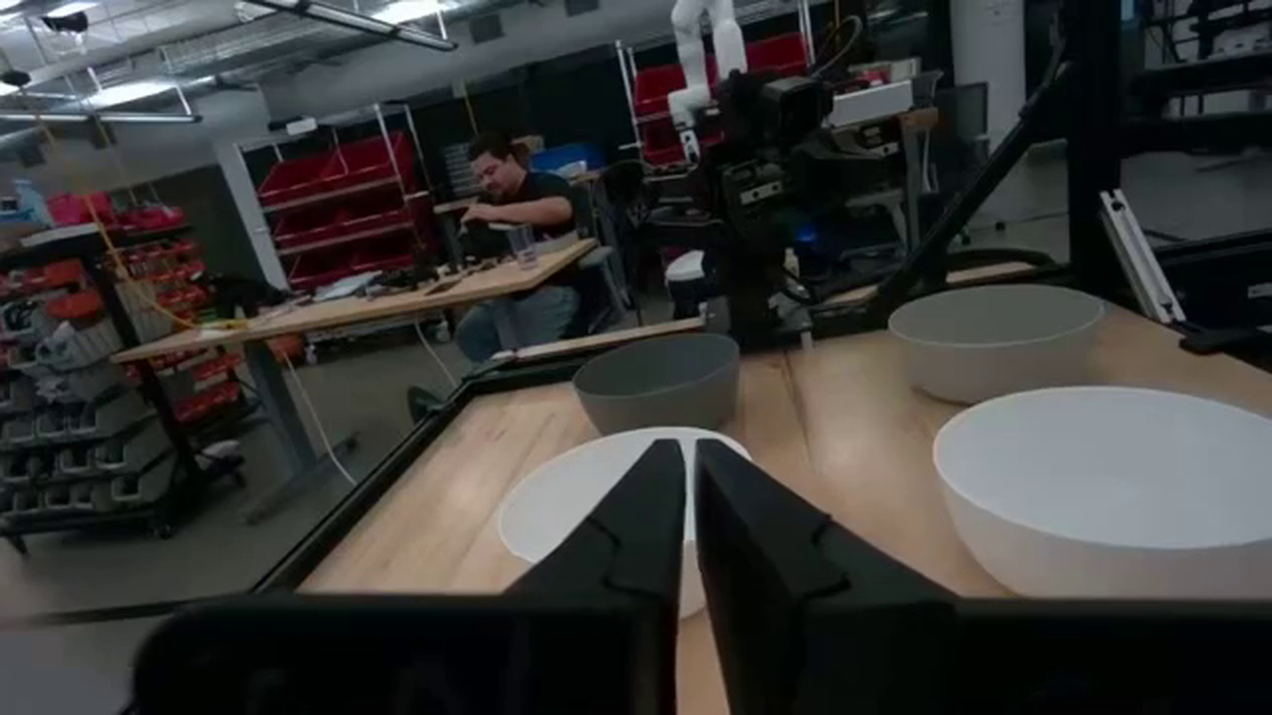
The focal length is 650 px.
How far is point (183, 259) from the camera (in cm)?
321.1
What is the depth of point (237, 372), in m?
3.656
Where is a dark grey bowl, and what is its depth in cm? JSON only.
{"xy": [672, 396], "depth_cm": 53.2}
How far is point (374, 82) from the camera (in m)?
4.606
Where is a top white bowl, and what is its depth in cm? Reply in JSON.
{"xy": [1040, 320], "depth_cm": 56.8}
